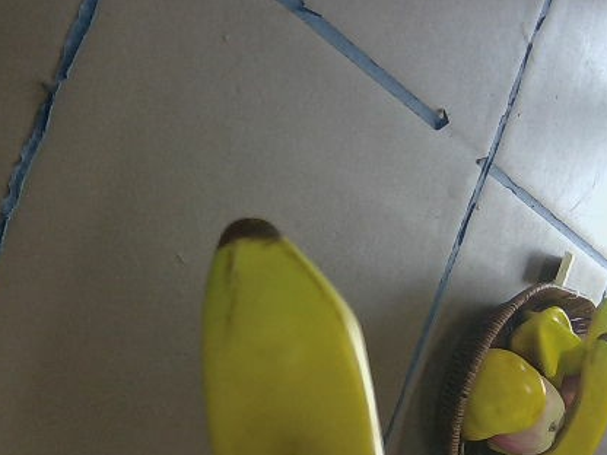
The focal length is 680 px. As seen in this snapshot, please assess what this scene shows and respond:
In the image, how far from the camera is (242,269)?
129mm

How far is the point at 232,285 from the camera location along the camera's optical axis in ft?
0.418

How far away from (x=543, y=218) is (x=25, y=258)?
55.4 centimetres

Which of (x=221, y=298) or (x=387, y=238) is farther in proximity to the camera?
(x=387, y=238)

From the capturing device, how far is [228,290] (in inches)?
4.99

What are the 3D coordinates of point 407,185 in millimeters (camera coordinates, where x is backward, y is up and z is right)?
(-530, 32, 80)

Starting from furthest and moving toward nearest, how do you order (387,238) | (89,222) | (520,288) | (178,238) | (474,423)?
(520,288) > (474,423) > (387,238) > (178,238) > (89,222)

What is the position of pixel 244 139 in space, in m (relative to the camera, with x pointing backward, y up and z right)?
(-0.398, 0.052, -0.035)

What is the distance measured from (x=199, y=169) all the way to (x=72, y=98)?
8.6 cm

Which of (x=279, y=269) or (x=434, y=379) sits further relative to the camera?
(x=434, y=379)

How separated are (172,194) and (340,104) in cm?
14.2

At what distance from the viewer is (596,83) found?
2.415 ft

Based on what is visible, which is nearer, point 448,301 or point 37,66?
point 37,66

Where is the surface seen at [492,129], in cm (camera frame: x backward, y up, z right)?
(-60.3, 8.6, 16.4)

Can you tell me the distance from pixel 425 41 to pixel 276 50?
14.9cm

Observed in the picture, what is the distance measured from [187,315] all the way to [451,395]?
30.8cm

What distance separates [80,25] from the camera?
0.311 meters

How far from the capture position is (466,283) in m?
0.632

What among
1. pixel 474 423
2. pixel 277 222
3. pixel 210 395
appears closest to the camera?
pixel 210 395

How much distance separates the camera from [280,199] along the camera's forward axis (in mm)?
432

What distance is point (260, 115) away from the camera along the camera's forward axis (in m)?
0.404

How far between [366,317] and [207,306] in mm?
411

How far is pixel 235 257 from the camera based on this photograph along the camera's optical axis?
13.1 centimetres
